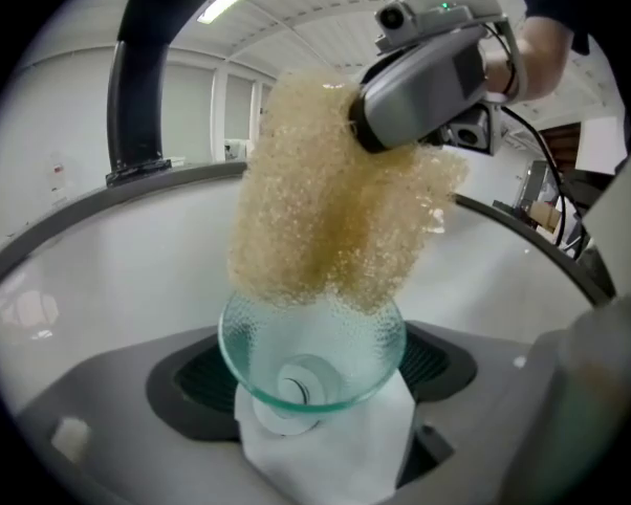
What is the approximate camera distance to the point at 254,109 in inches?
106.71

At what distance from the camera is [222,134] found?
2.435m

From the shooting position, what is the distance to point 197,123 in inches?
78.78

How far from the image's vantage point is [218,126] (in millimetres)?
2277

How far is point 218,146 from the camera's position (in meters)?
2.485

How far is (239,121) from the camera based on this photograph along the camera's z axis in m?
2.658

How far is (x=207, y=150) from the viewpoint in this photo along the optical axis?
2430mm
